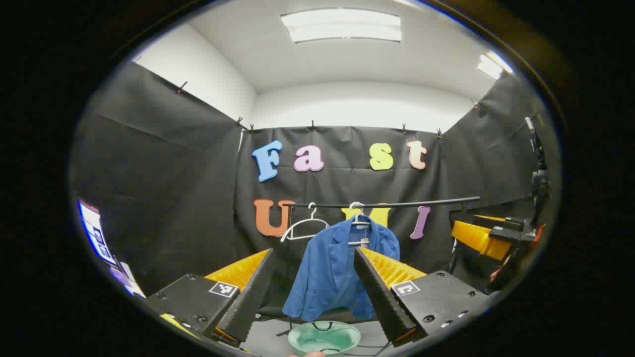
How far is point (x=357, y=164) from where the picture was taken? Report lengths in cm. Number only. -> 103
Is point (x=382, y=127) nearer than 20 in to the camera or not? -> no
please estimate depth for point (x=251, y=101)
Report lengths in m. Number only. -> 1.94
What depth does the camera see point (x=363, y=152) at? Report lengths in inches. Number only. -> 41
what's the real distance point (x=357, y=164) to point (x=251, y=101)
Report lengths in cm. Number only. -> 198
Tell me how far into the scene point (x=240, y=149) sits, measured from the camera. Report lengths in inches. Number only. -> 42
